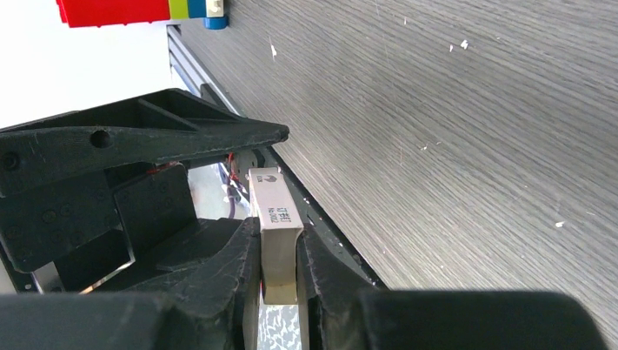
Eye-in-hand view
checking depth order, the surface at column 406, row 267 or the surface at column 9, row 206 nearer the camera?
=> the surface at column 9, row 206
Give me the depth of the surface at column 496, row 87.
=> about 175 millimeters
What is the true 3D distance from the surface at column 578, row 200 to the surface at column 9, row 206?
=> about 231 millimeters
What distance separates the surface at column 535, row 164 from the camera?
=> about 168 millimeters
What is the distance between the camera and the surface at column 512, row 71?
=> about 168 millimeters
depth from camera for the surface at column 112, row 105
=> about 177 millimeters
